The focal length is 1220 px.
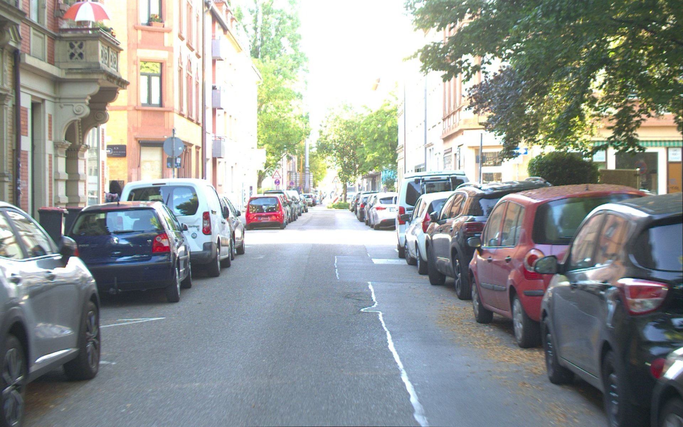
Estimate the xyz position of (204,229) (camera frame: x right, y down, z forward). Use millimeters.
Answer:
(-2381, 352, 21554)

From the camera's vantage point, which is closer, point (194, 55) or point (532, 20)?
point (532, 20)

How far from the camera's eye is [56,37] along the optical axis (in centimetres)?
2755

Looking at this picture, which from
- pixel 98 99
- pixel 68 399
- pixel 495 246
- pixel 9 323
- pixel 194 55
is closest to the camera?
pixel 9 323

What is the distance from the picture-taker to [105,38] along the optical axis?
94.1 feet

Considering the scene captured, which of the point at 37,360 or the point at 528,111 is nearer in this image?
the point at 37,360

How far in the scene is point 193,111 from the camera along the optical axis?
52.0m

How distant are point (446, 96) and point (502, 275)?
170ft

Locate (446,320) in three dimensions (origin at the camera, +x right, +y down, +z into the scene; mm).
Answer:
(1304, 1347, 14827)

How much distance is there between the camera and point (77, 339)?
9358 millimetres

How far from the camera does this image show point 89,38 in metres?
28.7

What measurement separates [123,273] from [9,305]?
9.52 m

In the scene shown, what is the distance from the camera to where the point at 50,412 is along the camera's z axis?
28.4ft

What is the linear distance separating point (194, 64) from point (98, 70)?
969 inches

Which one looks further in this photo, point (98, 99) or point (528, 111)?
point (98, 99)

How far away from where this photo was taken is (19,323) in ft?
24.4

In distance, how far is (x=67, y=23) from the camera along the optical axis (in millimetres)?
28644

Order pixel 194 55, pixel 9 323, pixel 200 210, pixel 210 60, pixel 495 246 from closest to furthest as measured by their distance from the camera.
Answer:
pixel 9 323, pixel 495 246, pixel 200 210, pixel 194 55, pixel 210 60

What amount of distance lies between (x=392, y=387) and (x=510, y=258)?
11.9 feet

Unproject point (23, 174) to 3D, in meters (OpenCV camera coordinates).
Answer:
(-6.45, -0.71, 24.92)

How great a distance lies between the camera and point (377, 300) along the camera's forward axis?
17.3 meters

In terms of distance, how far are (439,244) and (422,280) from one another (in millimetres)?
738

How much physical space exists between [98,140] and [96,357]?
22288mm
